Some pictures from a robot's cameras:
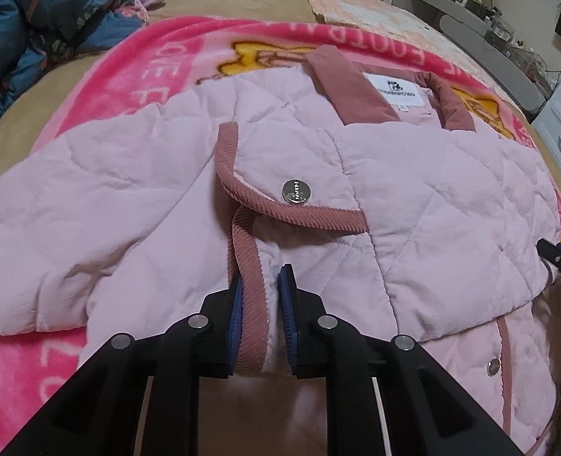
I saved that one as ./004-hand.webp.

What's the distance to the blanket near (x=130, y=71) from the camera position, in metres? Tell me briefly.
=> Roughly 0.250 m.
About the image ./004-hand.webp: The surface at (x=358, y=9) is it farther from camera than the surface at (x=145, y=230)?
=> yes
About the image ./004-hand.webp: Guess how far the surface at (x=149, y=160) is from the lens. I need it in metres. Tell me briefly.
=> Roughly 0.153 m from the viewpoint.
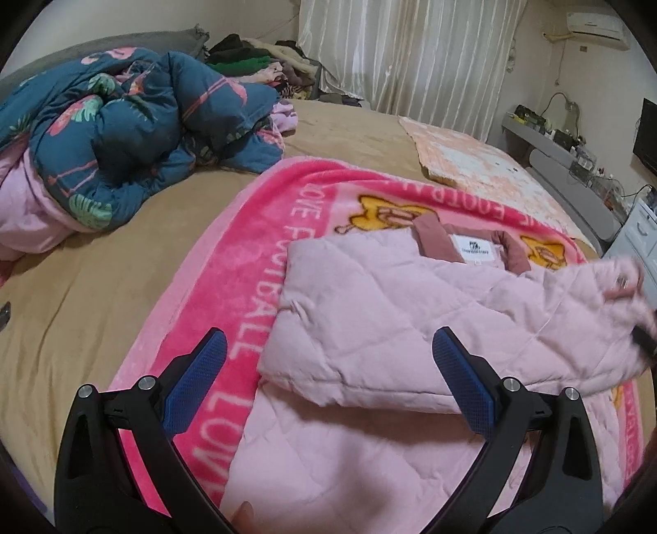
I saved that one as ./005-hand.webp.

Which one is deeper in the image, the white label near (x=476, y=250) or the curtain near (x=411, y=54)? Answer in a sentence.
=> The more distant is the curtain.
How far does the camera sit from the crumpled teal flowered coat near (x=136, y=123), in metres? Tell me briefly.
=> Maybe 0.358 m.
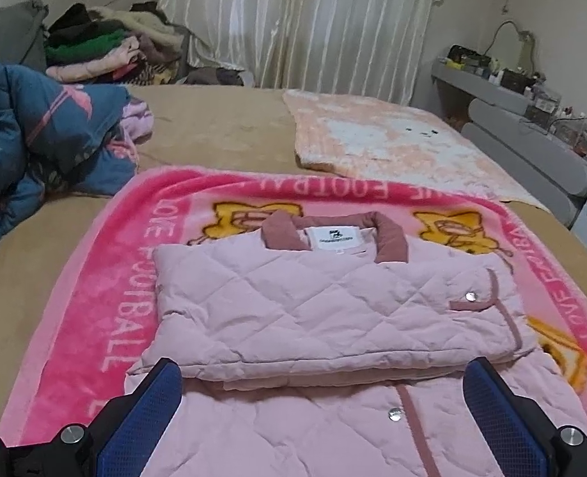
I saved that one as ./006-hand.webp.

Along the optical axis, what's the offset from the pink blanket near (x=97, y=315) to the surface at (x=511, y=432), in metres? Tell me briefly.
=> Something like -0.351 m.
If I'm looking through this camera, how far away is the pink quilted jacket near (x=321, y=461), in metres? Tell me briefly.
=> 0.263 m from the camera.
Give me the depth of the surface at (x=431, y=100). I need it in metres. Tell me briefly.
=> Maybe 2.763 m.
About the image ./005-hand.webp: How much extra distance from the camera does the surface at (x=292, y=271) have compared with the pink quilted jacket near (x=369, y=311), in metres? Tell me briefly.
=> Around 0.046 m deeper.
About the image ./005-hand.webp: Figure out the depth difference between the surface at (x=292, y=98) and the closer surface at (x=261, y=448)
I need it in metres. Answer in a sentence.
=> It's 1.499 m farther away.
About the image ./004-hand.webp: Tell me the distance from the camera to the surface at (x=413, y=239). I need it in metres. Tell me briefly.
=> About 0.121 m.
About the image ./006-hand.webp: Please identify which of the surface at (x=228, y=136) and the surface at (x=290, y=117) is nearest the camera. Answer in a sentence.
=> That would be the surface at (x=228, y=136).
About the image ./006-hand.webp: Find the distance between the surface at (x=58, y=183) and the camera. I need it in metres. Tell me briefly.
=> 0.665 m from the camera.
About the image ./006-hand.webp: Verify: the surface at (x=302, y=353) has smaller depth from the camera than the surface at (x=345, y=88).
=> yes
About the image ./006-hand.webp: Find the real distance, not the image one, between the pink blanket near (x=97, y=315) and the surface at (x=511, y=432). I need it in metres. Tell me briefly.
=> approx 0.485 m
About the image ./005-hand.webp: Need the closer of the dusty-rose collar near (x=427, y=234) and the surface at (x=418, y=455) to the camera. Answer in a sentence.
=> The surface at (x=418, y=455) is closest.
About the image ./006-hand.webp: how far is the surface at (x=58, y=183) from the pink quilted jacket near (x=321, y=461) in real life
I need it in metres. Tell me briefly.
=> Around 0.777 m.
